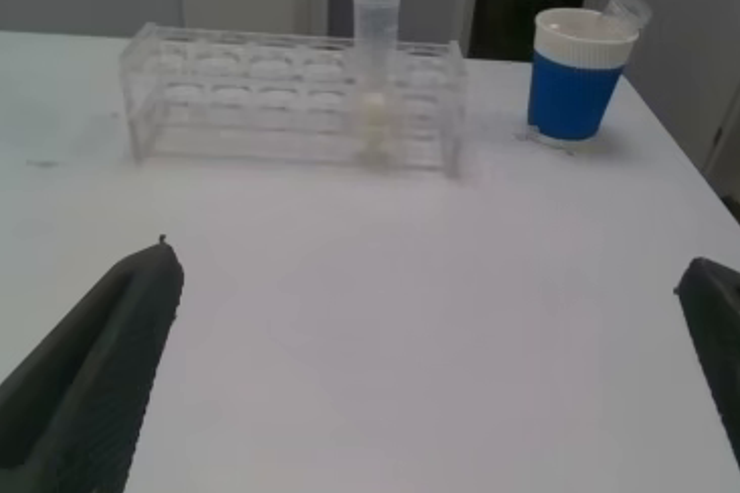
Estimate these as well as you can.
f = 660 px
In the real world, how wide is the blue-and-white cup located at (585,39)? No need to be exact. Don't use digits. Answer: Seven centimetres.
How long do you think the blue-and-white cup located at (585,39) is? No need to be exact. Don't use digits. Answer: Ten centimetres.
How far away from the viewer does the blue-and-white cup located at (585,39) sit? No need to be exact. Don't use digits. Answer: Forty-eight centimetres.
